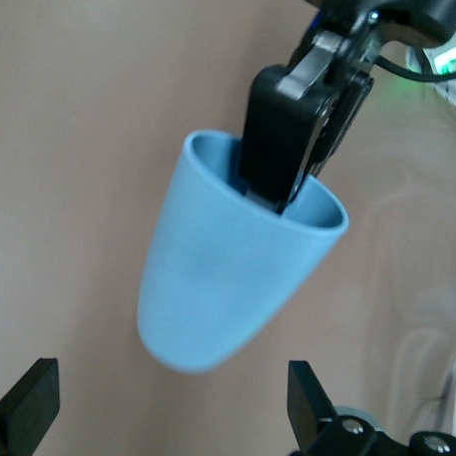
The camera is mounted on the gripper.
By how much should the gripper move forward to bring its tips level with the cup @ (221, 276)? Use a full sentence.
Ignoring sideways offset, the cup @ (221, 276) is ahead of the fingertips along the approach axis by 76 mm.
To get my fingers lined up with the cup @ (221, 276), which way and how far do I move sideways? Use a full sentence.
Compared with the fingertips, the cup @ (221, 276) sits off to the side by 24 mm right.
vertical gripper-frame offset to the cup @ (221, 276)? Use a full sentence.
The up/down offset of the cup @ (221, 276) from the tool axis, in the end effector's frame, is 21 mm up.
